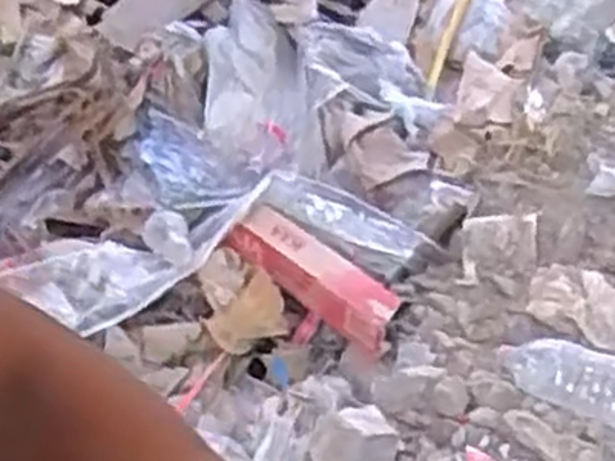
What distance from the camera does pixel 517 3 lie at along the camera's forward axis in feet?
7.33

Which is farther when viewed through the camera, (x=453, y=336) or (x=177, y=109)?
(x=177, y=109)

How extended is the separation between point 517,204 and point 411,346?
1.200 feet

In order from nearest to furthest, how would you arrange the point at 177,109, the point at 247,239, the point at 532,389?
the point at 532,389 < the point at 247,239 < the point at 177,109

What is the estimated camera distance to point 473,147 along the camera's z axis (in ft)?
5.89

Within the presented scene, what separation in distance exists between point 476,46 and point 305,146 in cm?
43.7

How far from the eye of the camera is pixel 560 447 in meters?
1.33

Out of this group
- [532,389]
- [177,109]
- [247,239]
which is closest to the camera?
[532,389]

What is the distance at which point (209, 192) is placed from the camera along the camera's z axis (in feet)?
5.79

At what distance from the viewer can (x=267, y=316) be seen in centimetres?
153.7

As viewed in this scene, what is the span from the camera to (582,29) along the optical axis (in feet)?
6.69

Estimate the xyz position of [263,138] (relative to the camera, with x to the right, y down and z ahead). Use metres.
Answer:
(-0.078, -0.167, 1.935)

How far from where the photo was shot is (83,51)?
1.82 metres

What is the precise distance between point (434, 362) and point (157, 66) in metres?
0.78

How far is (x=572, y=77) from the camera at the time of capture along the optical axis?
1916 millimetres

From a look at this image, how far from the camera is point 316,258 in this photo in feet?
5.31

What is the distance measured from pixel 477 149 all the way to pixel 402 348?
1.469ft

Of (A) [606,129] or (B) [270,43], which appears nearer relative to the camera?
(A) [606,129]

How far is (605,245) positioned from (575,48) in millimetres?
592

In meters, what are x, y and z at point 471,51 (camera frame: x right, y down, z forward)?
(0.317, -0.344, 1.998)

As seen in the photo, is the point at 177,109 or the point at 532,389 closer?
the point at 532,389

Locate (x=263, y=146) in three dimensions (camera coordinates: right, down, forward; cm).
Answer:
(-7.8, -15.3, 193.7)

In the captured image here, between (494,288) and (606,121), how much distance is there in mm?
385
